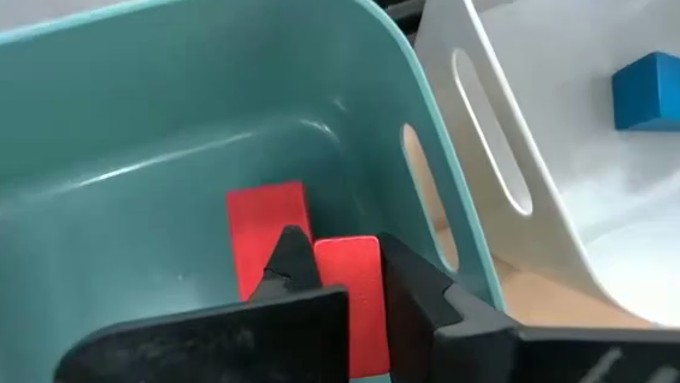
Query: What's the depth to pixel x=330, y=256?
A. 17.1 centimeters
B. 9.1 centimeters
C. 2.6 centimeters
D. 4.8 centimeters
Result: B
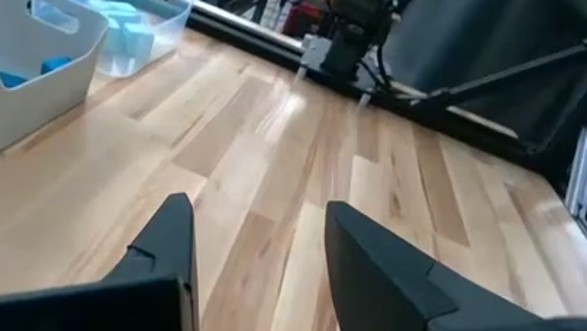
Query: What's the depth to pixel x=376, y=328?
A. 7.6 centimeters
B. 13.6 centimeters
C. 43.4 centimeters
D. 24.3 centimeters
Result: A
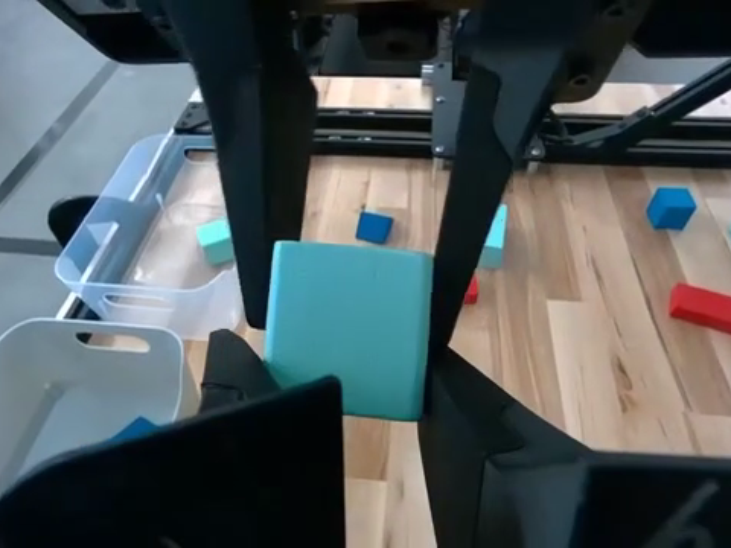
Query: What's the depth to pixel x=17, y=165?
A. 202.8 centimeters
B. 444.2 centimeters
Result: A
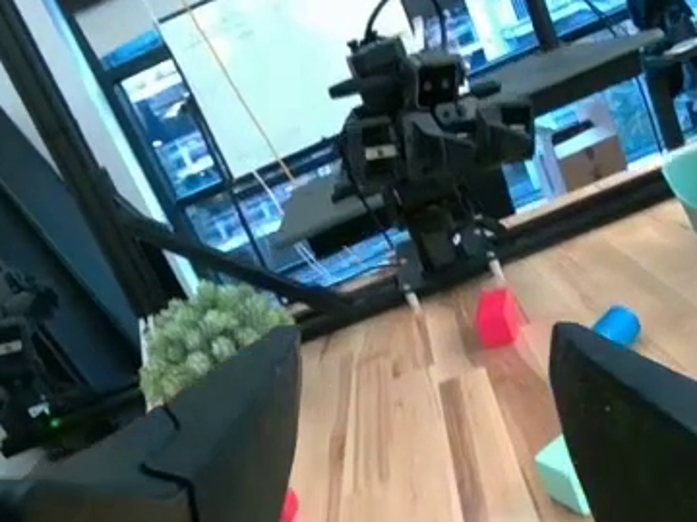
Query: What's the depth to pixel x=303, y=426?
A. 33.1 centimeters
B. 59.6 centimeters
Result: B
